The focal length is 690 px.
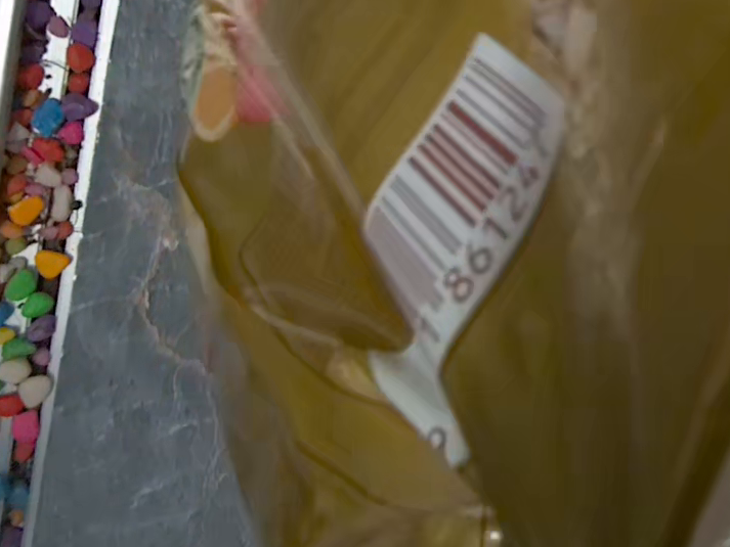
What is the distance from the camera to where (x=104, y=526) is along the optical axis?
0.38 metres

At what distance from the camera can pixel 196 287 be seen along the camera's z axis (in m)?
0.36

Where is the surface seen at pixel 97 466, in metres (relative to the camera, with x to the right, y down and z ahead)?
(-0.105, 0.072, 0.376)

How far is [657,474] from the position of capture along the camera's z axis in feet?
0.23

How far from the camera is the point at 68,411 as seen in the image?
1.206 feet

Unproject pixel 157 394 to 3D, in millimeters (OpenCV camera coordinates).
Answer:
(-84, 45, 371)

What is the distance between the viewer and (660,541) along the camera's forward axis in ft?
0.23

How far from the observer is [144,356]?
36.6 centimetres

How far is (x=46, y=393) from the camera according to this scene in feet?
1.19

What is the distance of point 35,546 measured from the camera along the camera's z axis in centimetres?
38.0

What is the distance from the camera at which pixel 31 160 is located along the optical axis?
340 millimetres

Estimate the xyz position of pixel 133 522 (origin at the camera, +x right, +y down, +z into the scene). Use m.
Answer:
(-0.092, 0.098, 0.385)
